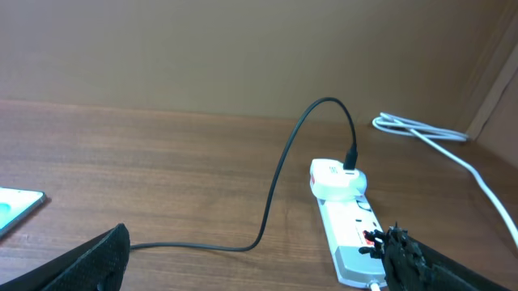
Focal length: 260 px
The phone — how far ahead of the fingertips along the approach axis? Approximately 182 mm.
For alignment with the phone, what lateral step should the arm take? 285 mm to the left, approximately.
